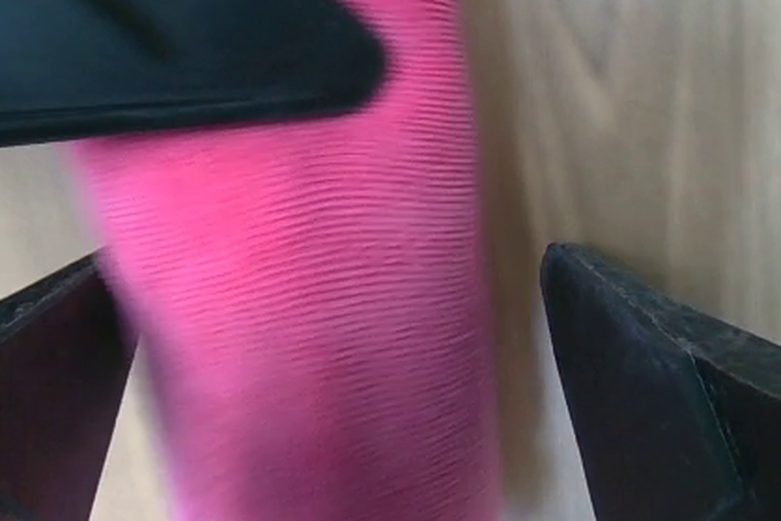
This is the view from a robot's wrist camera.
Find the distance between the hot-pink towel located at (294,264) and the camera. Report lengths in meters. Round it. Format: JSON

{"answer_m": 0.11}

